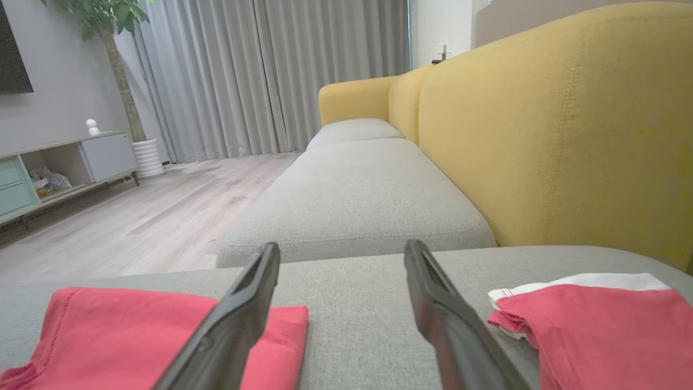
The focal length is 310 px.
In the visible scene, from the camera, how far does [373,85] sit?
2.675 m

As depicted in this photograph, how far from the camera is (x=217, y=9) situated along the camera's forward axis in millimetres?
3302

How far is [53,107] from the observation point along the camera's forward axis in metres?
2.357

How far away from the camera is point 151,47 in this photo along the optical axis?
3419 millimetres

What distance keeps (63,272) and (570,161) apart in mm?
1809

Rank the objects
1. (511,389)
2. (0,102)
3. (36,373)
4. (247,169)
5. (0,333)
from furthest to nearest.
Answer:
(247,169), (0,102), (0,333), (36,373), (511,389)

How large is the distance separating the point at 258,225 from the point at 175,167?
133.87 inches

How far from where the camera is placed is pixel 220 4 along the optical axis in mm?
3288

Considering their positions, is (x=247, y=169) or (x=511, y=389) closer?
(x=511, y=389)

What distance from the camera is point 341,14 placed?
329.1cm

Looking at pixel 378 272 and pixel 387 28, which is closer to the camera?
pixel 378 272

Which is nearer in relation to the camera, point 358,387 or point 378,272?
point 358,387

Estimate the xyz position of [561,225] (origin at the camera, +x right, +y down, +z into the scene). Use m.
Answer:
(0.356, 0.051, 0.515)

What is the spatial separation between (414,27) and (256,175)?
6.657 ft

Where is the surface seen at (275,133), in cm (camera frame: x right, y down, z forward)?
(-82.5, -70.1, 364.5)

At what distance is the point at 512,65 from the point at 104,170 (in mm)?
2822

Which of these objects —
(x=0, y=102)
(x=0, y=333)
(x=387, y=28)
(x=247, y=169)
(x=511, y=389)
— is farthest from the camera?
(x=387, y=28)

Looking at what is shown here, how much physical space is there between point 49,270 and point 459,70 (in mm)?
1846

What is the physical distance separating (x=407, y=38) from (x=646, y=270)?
11.279ft

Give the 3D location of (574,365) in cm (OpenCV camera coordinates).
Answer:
(13.6, 10.1, 17.5)

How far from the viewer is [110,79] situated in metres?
2.992

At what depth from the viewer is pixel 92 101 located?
274.6 cm

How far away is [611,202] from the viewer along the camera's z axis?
48.6 cm
